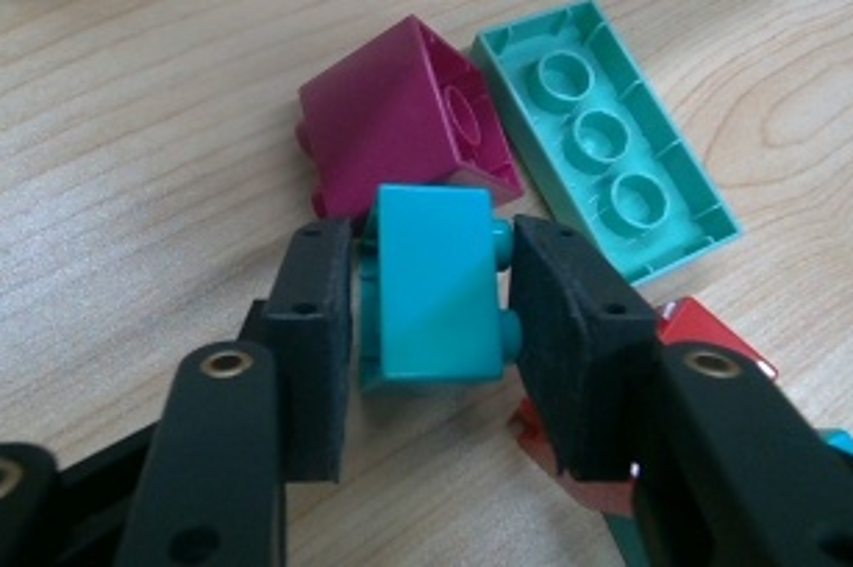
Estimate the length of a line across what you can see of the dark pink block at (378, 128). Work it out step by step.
Real size ≈ 4.1 cm
Edge pixels: (304, 147), (493, 100)
Apparent size = √((493 − 304)² + (147 − 100)²) = 195 px
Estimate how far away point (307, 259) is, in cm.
8.5
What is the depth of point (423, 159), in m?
0.090
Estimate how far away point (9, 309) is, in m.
0.114
